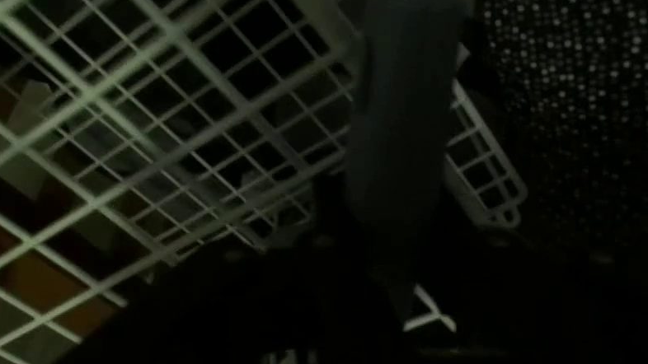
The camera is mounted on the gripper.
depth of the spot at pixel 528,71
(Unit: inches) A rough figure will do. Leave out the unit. 19
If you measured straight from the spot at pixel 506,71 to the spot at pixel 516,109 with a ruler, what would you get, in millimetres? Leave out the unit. 36
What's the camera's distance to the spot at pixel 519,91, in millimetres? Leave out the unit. 490
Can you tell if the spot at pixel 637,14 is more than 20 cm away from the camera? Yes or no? yes
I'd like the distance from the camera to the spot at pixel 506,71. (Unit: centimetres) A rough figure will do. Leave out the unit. 49
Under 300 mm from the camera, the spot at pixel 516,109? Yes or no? no
